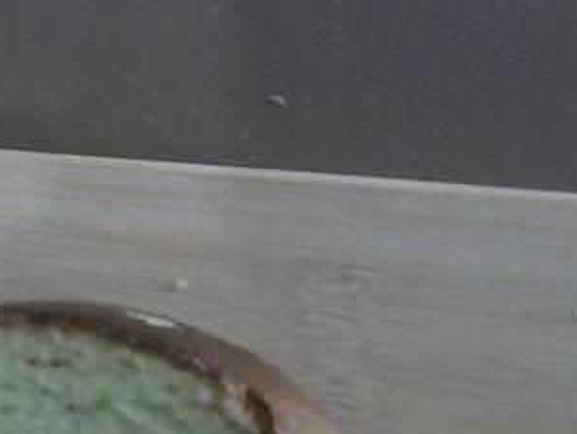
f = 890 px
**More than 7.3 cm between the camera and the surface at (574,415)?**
Yes

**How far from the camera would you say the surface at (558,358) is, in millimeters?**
Roughly 173 mm

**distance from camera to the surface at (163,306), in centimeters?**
Roughly 18.4 cm

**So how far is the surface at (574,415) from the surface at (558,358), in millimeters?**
Roughly 11 mm

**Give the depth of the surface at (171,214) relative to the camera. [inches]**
Roughly 7.3 in

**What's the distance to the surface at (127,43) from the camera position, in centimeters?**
Roughly 20.3 cm

